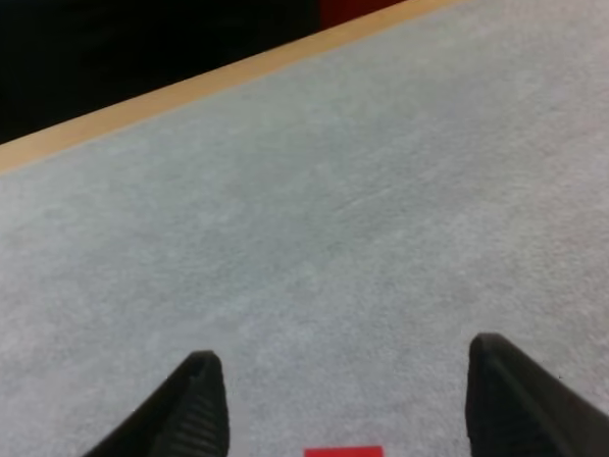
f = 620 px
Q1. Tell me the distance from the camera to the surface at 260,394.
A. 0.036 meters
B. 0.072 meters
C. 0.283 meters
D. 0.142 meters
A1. C

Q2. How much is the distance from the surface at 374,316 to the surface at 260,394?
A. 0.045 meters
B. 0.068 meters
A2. B

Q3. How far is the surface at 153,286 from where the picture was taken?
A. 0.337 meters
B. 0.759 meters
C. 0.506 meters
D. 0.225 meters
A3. A

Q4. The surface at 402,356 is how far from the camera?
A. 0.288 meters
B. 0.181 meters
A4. A

